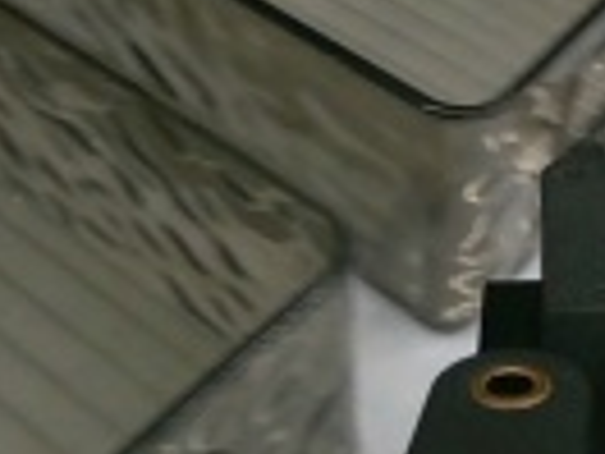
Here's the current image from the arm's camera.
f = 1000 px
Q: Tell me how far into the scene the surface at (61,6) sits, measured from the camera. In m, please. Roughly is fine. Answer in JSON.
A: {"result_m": 0.26}
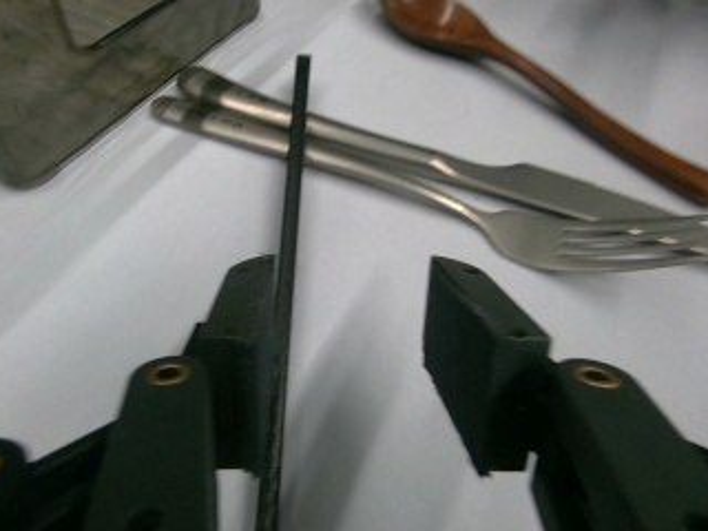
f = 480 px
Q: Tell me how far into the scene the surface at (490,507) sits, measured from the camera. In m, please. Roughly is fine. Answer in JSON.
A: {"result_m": 0.12}
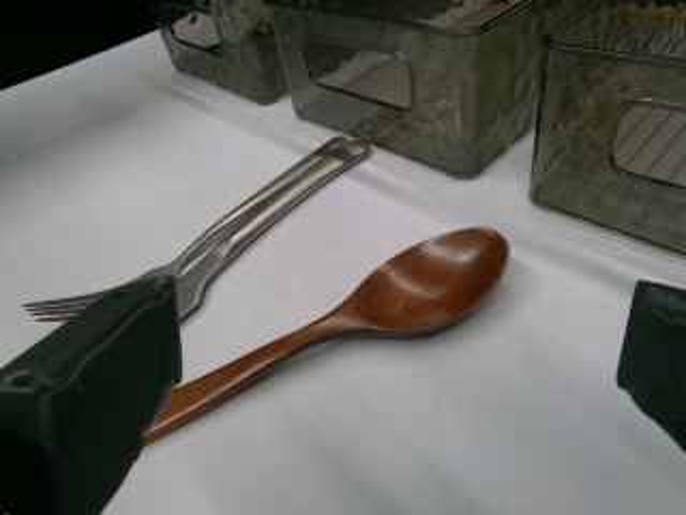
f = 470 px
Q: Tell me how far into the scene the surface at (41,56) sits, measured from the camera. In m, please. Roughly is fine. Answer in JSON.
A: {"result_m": 0.53}
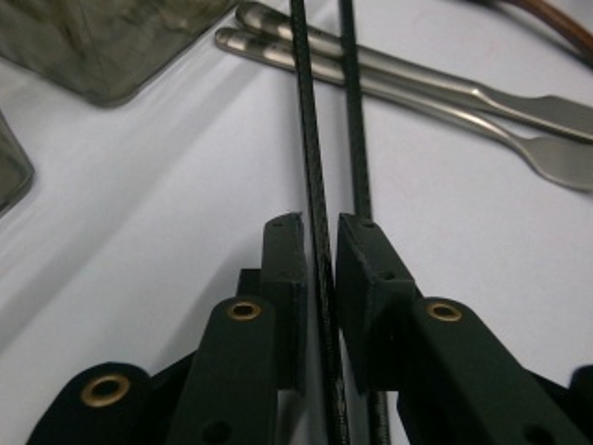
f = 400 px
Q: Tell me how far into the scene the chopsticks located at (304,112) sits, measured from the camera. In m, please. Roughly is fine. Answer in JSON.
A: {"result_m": 0.14}
